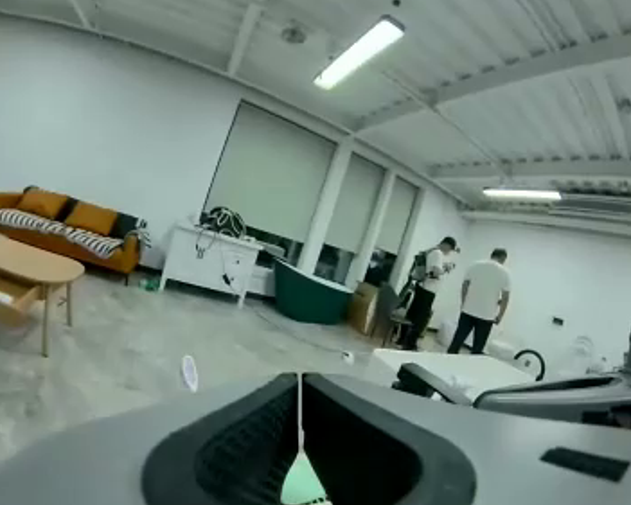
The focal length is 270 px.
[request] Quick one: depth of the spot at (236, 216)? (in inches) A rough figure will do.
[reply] 123
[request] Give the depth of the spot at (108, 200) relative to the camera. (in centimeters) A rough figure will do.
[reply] 263
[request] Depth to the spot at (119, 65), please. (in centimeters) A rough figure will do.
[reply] 234
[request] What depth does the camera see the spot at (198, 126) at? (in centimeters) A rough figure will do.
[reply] 295
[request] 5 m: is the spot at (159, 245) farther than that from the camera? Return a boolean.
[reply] false
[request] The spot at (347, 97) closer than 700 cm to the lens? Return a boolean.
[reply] true
